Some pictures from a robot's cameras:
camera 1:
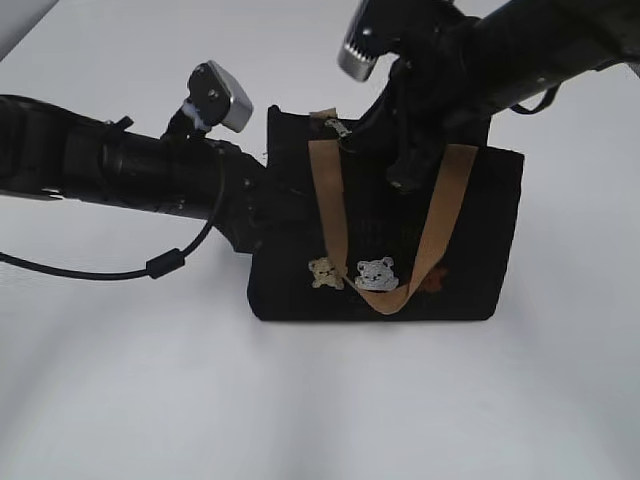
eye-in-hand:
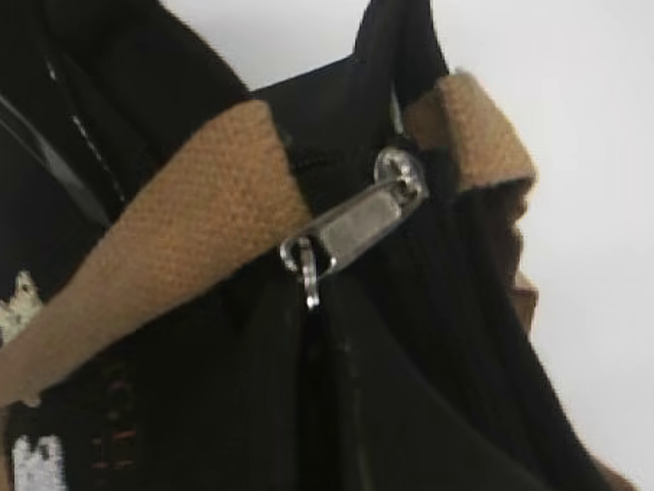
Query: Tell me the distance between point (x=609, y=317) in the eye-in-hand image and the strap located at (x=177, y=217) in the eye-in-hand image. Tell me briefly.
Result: Close to 28.6 cm.
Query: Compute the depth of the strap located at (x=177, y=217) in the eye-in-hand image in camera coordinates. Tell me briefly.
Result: Roughly 12.1 cm from the viewpoint.
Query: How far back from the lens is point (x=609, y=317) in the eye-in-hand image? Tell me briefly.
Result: Roughly 35.2 cm.
